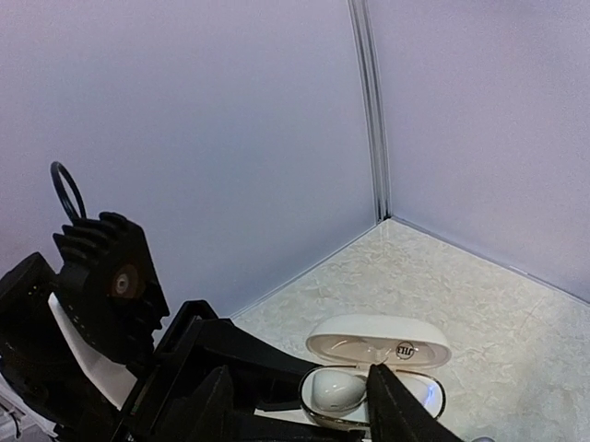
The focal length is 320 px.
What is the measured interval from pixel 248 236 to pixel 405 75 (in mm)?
464

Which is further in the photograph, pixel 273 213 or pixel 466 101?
pixel 273 213

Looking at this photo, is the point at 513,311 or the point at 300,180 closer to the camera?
the point at 513,311

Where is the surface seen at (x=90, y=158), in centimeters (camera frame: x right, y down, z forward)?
(-31.3, -9.3, 40.3)

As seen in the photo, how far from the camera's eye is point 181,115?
0.468 m

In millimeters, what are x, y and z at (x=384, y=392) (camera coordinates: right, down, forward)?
(23, 46, 72)

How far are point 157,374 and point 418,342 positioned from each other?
0.116 meters

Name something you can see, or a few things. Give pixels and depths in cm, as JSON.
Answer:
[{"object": "metal corner post", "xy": [369, 100], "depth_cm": 67.9}, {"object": "open case", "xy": [379, 345], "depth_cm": 10.0}]

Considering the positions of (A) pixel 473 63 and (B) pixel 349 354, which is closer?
(B) pixel 349 354

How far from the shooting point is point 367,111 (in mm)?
694

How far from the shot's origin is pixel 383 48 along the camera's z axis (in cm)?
58.9

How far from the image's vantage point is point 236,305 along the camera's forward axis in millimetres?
651

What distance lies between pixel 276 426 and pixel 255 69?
21.41 inches

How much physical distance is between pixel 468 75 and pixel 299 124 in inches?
13.48

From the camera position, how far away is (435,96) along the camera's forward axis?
0.548m

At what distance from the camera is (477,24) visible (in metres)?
0.401

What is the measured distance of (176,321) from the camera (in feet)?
0.513

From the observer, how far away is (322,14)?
548 mm
